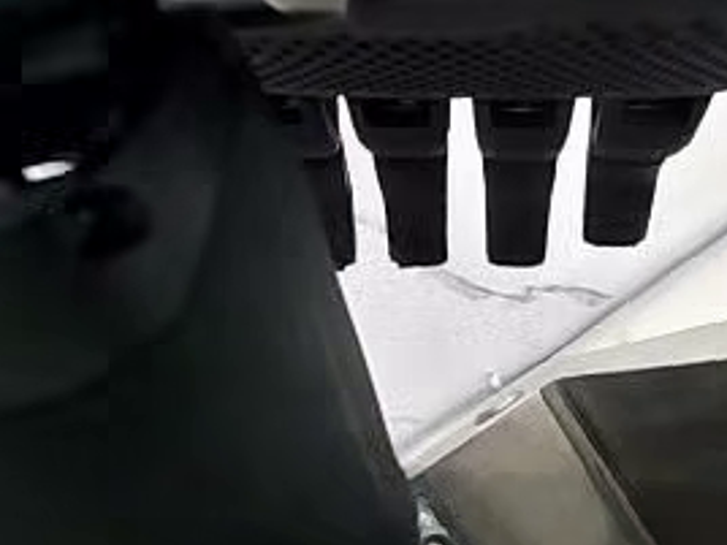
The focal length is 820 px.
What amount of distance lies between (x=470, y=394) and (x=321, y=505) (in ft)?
1.507

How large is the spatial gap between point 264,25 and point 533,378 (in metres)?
0.460

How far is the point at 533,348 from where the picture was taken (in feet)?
1.691

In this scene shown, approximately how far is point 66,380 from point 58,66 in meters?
0.020

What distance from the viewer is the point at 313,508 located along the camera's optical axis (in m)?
0.062

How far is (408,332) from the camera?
1.706 ft

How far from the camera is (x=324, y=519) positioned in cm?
6.3

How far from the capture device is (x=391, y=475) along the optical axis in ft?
0.237

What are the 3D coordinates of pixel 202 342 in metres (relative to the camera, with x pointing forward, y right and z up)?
(0.055, -0.010, -0.005)

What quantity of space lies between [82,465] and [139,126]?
2.2 centimetres

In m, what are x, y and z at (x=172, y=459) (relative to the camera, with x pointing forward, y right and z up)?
(0.056, -0.013, -0.013)

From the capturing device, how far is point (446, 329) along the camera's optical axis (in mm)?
519

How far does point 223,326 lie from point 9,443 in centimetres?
1.4

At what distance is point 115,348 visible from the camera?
5.2cm

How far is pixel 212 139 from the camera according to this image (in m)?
0.055

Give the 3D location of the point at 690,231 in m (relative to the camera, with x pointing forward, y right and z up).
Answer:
(0.522, 0.214, 0.027)

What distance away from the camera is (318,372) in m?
0.062
